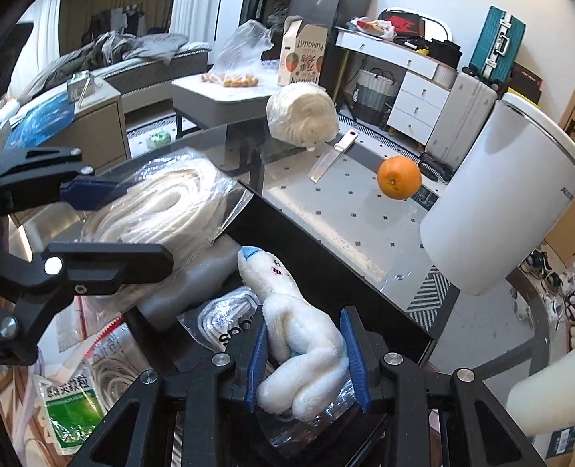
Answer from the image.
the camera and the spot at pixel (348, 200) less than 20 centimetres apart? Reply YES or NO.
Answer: NO
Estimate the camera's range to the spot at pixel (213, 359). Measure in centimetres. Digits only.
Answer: 7.6
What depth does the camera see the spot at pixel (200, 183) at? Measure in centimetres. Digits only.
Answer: 9.9
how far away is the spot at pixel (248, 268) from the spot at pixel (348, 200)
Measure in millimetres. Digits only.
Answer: 216
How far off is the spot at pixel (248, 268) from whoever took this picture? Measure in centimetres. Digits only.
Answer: 13.0
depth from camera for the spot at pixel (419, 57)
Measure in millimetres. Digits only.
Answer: 1180
